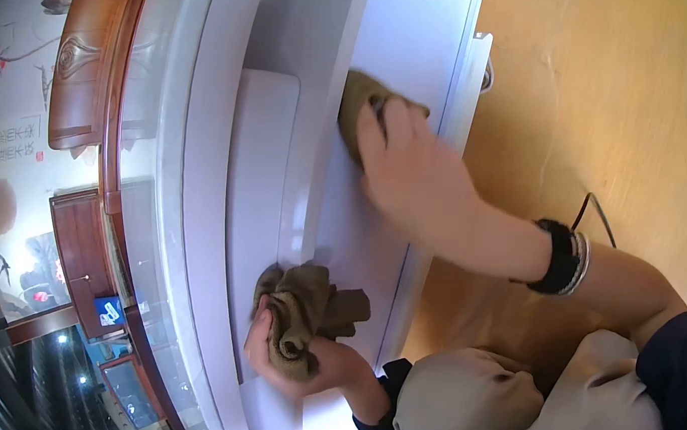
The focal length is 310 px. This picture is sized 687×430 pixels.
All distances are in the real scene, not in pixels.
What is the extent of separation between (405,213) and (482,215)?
58 millimetres

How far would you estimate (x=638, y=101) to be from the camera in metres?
0.30

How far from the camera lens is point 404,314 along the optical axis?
0.44 m

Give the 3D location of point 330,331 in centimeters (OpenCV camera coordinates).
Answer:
(-1.3, 9.6, 24.7)

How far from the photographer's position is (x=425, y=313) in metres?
0.63

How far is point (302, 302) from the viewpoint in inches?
9.02

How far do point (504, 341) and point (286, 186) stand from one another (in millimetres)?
496

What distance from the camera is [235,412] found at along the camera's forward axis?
0.26m

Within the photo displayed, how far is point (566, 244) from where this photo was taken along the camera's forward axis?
20.3cm

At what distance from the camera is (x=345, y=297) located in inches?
10.21

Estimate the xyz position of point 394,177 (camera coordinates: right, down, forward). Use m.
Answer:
(0.036, -0.027, 0.218)

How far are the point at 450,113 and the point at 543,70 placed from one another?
0.770 ft

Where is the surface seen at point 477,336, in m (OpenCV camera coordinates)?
(0.256, 0.237, 0.534)

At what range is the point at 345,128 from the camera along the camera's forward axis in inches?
8.81

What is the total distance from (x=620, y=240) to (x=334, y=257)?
1.378 ft

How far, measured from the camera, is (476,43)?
309mm
